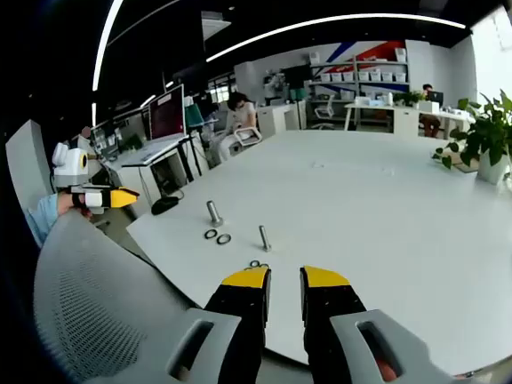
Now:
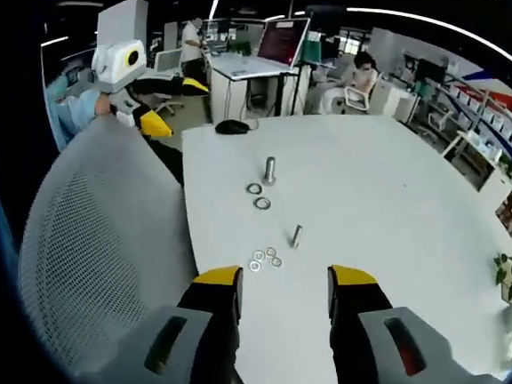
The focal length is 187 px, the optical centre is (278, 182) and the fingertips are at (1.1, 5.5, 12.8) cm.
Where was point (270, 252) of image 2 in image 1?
[254, 264]
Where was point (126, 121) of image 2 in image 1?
[95, 201]
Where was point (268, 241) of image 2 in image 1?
[247, 258]
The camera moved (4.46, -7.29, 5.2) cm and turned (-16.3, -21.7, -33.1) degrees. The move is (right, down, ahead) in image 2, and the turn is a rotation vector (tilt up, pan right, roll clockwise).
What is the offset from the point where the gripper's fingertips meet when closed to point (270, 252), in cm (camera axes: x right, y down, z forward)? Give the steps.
In image 1: (254, 264)
Lens distortion: small
Corrected for the turn = (254, 264) rotated by (16.3, 21.7, 33.1) degrees = (298, 203)
Disparity in y = 203 - 252 = -49 px
Pixels from centre = 203 - 182 = 21 px
Depth = (focal length * move down - pixels from centre * move ahead) / disparity = (187 * (-7.29) - 21 * 5.2) / (-49) = (-1363.23 - 109.2) / (-49) = -1472.43 / (-49) = 30.0 cm
Right of the camera ~ -1.3 cm
Down from the camera ~ 11.8 cm
Offset = (right, down, depth) - fingertips = (-1.3, 11.8, 30.0) - (1.1, 5.5, 12.8) = (-2.4, 6.3, 17.2) cm
Between the fingers? no
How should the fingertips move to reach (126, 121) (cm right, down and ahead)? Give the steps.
In image 1: (95, 201)
Lens distortion: too large to triangulate
Estimated depth ~ 17.6 cm
Right of the camera ~ -20.0 cm
Down from the camera ~ -8.1 cm
Offset = (right, down, depth) - fingertips = (-20.0, -8.1, 17.6) - (1.1, 5.5, 12.8) = (-21.1, -13.6, 4.8) cm
Between the fingers? no
